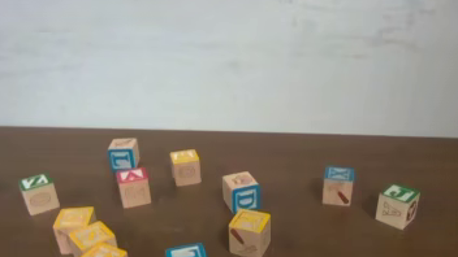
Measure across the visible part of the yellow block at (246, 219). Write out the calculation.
Actual size ~ 2.8 cm
Edges: (234, 218), (265, 223)
Apparent size = sqrt((265 - 234)**2 + (223 - 218)**2) = 31 px
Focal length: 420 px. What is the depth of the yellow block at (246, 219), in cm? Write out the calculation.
Distance = focal length * actual size / apparent size = 420 * 2.8 / 31 = 37.9 cm
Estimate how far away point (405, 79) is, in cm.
59.7
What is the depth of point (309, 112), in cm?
62.6
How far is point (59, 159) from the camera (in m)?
0.57
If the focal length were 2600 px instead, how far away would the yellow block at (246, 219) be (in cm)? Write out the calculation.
Distance = focal length * actual size / apparent size = 2600 * 2.8 / 31 = 234.8 cm
